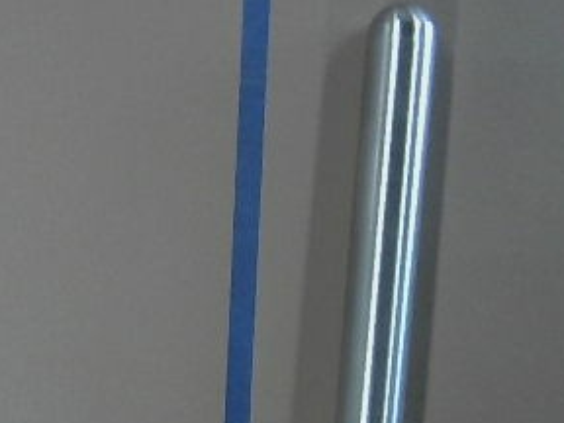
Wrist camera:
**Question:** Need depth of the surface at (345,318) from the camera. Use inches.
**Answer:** 13.8

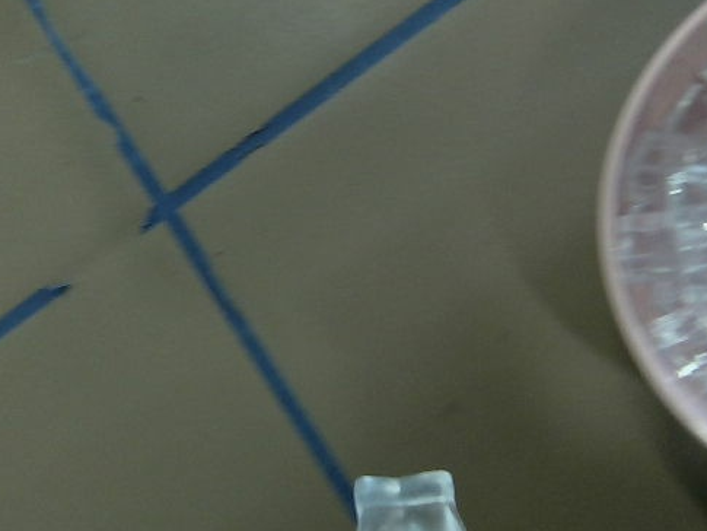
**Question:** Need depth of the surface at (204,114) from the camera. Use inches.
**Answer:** 14.1

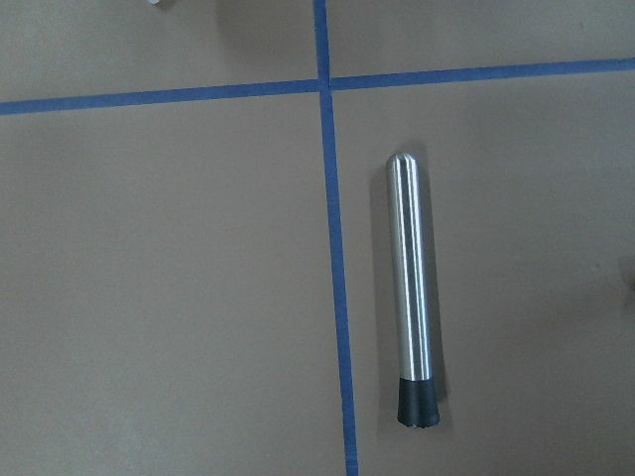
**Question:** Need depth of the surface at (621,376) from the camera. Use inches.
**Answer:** 14.6

